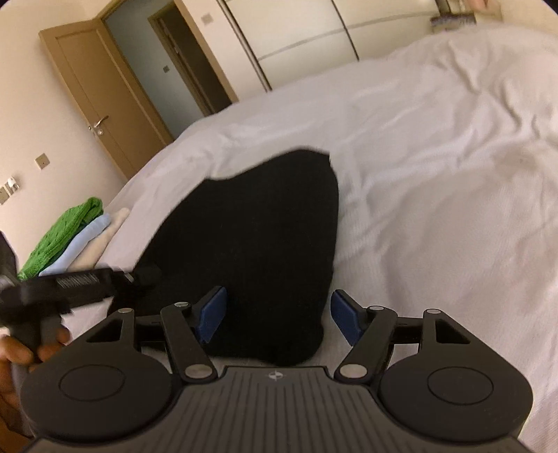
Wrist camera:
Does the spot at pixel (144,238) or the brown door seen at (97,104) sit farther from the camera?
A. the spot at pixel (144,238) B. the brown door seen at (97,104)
B.
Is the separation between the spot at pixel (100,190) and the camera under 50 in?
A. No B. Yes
A.
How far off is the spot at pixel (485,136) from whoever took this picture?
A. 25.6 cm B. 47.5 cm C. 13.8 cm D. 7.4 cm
A.
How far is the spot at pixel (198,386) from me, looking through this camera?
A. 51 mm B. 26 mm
A.
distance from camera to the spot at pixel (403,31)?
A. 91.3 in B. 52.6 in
B.
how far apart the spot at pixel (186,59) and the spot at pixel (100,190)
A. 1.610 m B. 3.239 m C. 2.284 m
C.
